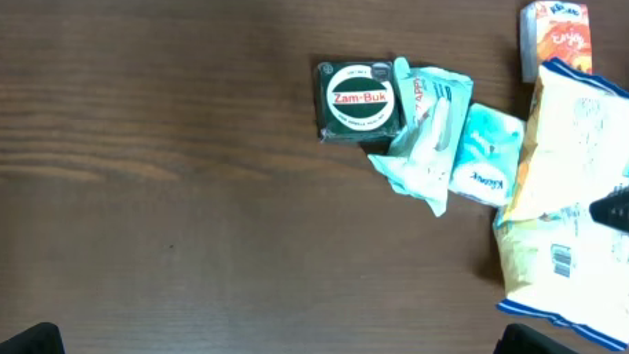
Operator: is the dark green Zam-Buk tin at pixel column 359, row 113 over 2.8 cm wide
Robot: Yes.
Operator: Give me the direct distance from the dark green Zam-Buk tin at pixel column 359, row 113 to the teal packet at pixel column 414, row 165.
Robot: 6.0 cm.
